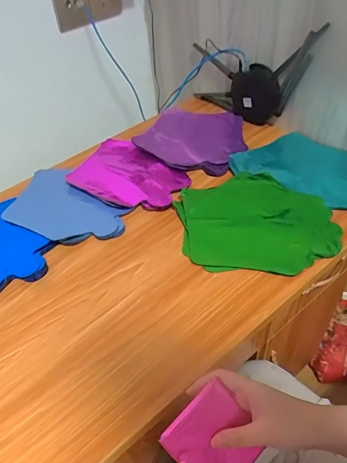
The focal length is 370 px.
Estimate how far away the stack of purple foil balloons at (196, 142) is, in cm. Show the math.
Edge pixels: (131, 140), (247, 147)
True size ≈ 24.8 cm
Apparent size = √((247 - 131)² + (147 - 140)²) = 116 px
Distance from the camera = focal length × true size / apparent size = 370 × 24.8 / 116 = 79.1 cm
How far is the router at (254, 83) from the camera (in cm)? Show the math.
Edge pixels: (193, 45), (329, 25)
True size ≈ 28.6 cm
Apparent size = √((329 - 193)² + (45 - 25)²) = 137 px
Distance from the camera = focal length × true size / apparent size = 370 × 28.6 / 137 = 77.2 cm
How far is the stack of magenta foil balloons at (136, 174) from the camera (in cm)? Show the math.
Edge pixels: (66, 178), (190, 184)
True size ≈ 24.1 cm
Apparent size = √((190 - 66)² + (184 - 178)²) = 124 px
Distance from the camera = focal length × true size / apparent size = 370 × 24.1 / 124 = 71.9 cm
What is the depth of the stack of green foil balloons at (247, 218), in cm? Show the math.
Edge pixels: (180, 219), (340, 226)
True size ≈ 26.3 cm
Apparent size = √((340 - 180)² + (226 - 219)²) = 160 px
Distance from the camera = focal length × true size / apparent size = 370 × 26.3 / 160 = 60.8 cm
